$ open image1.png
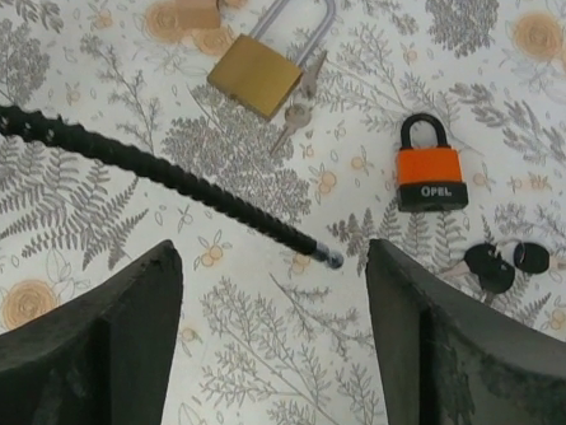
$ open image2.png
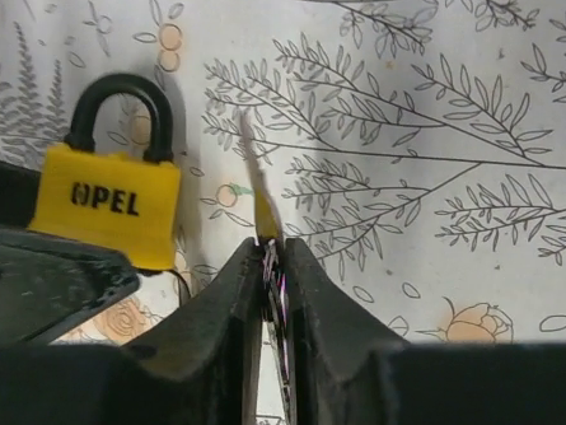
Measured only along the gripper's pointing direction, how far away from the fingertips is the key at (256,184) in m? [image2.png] 0.037
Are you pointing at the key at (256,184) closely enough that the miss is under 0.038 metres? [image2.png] Yes
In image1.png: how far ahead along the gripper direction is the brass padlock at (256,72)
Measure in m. 0.240
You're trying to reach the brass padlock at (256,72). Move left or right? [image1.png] left
